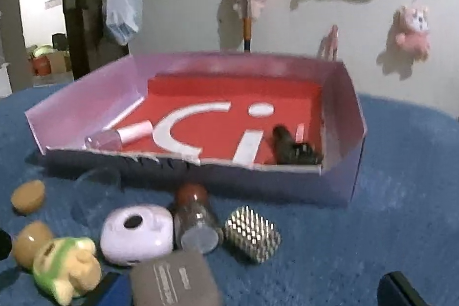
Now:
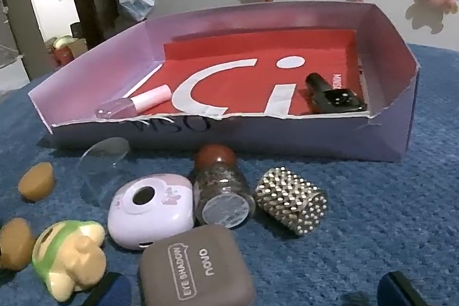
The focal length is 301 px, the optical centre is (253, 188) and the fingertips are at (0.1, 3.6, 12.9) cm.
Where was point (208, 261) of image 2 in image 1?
[186, 277]
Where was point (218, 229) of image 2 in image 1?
[193, 254]
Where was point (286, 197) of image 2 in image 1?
[249, 232]
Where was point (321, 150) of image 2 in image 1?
[280, 195]
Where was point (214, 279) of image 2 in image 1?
[191, 292]
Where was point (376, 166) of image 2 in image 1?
[325, 210]
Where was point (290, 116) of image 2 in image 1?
[256, 166]
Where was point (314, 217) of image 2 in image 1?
[270, 249]
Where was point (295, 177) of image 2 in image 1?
[256, 215]
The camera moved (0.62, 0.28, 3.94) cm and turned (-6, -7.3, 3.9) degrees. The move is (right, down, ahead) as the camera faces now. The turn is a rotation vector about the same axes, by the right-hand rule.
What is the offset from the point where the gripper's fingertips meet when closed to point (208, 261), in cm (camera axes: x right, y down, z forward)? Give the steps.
In image 1: (186, 277)
Lens distortion: small
Corrected for the turn = (186, 277) rotated by (6, 7.3, -3.9) degrees = (231, 245)
Shift in x = 231 - 208 = 23 px
Pixels from centre = 231 - 253 = -22 px
Depth = (focal length · move right - pixels from centre · move ahead) / shift = (301 · 0.62 - (-22) · 3.94) / 23 = (186.62 - (-86.68)) / 23 = 273.3 / 23 = 11.9 cm
Right of the camera = (x - centre x) · depth / focal length = (208 - 253) · 11.9 / 301 = -1.8 cm
Down from the camera = (y - centre y) · depth / focal length = (261 - 188) · 11.9 / 301 = 2.9 cm
Offset = (right, down, depth) - fingertips = (-1.8, 2.9, 11.9) - (0.1, 3.6, 12.9) = (-1.9, -0.7, -1.0) cm
Would closing now pinch that exact spot? yes
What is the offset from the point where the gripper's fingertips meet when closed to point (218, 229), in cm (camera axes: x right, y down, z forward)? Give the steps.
In image 1: (193, 254)
Lens distortion: small
Corrected for the turn = (193, 254) rotated by (6, 7.3, -3.9) degrees = (236, 223)
Shift in x = 236 - 218 = 18 px
Pixels from centre = 236 - 253 = -17 px
Depth = (focal length · move right - pixels from centre · move ahead) / shift = (301 · 0.62 - (-17) · 3.94) / 18 = (186.62 - (-66.98)) / 18 = 253.6 / 18 = 14.1 cm
Right of the camera = (x - centre x) · depth / focal length = (218 - 253) · 14.1 / 301 = -1.6 cm
Down from the camera = (y - centre y) · depth / focal length = (229 - 188) · 14.1 / 301 = 1.9 cm
Offset = (right, down, depth) - fingertips = (-1.6, 1.9, 14.1) - (0.1, 3.6, 12.9) = (-1.7, -1.7, 1.2) cm
Would closing now pinch that exact spot? no
